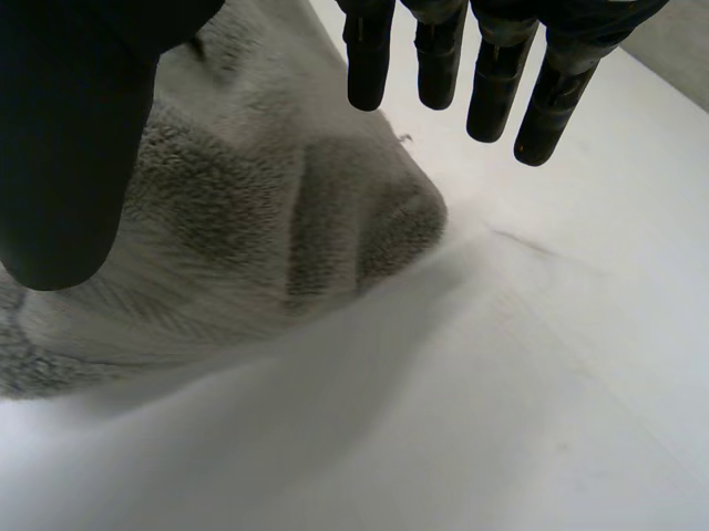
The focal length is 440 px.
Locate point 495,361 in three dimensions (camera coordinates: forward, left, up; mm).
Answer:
(202, -67, -46)

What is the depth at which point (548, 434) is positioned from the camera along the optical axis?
0.619 ft

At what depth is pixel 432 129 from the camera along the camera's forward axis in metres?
0.299

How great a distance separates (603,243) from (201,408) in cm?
26.8

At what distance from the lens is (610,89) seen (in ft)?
1.559

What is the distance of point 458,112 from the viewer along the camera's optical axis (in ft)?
1.065

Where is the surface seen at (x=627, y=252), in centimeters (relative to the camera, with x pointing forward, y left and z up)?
(29.3, -18.7, 0.6)

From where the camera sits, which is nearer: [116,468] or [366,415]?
[116,468]

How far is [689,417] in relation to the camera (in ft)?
0.733

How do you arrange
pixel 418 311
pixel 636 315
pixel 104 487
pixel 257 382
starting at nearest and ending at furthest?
pixel 104 487, pixel 257 382, pixel 418 311, pixel 636 315

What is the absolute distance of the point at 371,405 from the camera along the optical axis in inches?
6.68

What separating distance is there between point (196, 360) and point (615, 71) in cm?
58.9

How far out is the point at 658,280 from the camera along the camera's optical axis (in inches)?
11.27

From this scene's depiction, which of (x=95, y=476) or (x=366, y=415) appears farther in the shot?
(x=366, y=415)

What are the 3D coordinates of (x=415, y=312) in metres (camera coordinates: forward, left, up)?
(0.203, -0.030, -0.024)

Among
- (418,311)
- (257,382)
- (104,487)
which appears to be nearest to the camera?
(104,487)

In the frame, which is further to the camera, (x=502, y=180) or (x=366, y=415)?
(x=502, y=180)

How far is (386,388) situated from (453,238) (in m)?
0.102

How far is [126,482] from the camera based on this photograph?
0.130 m

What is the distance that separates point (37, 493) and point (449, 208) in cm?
22.0

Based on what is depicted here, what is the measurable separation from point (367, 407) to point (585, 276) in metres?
0.171

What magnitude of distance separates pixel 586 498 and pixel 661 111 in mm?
493

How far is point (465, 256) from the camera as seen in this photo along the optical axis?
9.32 inches
